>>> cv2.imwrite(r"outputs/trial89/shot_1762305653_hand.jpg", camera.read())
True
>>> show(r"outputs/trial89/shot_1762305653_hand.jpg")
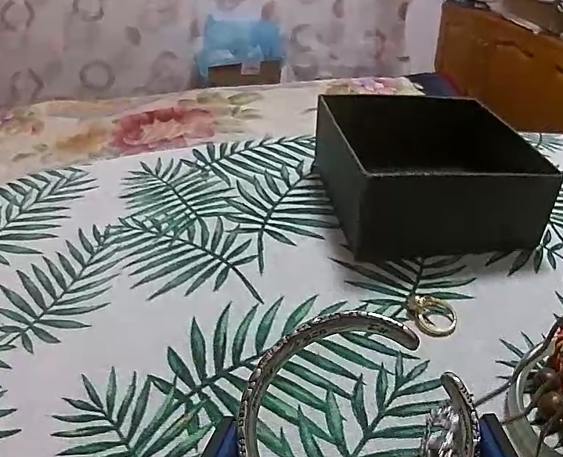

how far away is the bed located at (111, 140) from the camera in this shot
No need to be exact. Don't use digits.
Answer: one hundred fourteen centimetres
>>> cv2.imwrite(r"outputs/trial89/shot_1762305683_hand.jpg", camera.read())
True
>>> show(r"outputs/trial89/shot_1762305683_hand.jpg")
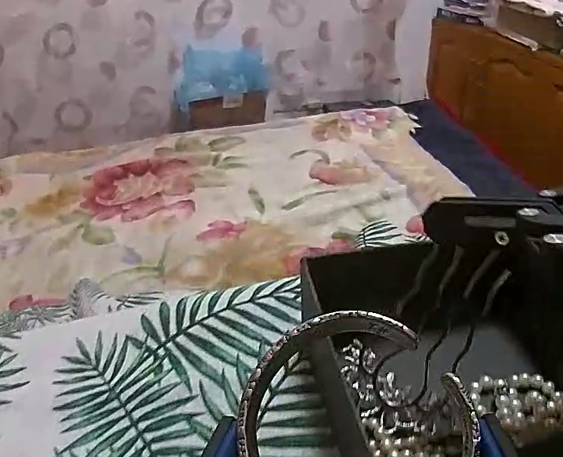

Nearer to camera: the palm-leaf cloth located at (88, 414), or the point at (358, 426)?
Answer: the point at (358, 426)
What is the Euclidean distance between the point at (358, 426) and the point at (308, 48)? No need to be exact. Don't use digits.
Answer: two hundred three centimetres
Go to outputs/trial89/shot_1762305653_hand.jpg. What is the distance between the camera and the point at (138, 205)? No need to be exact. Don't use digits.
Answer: thirty-three centimetres
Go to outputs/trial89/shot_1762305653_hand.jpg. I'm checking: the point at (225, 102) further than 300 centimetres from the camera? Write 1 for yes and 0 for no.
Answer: 0
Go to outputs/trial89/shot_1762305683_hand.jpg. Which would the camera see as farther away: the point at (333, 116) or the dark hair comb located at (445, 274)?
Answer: the point at (333, 116)
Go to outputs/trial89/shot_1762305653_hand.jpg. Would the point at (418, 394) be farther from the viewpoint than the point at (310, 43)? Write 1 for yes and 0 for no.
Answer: 0
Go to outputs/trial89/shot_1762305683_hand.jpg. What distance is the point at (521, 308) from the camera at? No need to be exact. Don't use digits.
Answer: twenty-five centimetres
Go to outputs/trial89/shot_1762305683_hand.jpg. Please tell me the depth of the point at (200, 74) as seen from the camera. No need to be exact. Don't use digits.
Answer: one hundred ninety centimetres
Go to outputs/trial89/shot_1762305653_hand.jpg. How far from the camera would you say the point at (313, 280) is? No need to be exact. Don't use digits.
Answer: twenty-six centimetres
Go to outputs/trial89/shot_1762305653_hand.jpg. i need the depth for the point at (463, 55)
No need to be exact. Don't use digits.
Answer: two hundred seven centimetres
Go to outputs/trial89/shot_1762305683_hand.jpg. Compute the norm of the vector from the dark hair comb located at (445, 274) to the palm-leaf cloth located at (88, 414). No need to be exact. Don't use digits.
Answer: twenty-one centimetres
